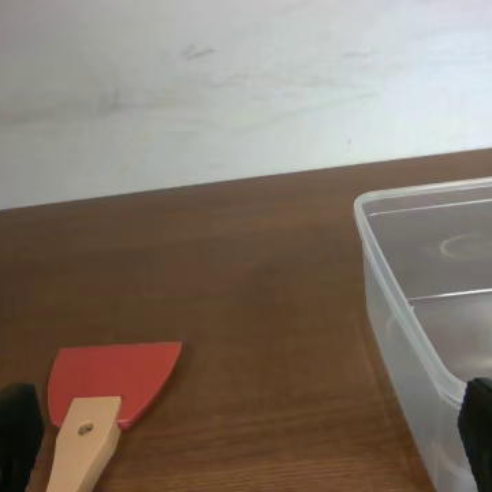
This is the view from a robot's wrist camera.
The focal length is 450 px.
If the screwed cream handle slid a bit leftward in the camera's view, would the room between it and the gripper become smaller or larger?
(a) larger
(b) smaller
a
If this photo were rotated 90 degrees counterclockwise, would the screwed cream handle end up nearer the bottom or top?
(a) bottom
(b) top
a
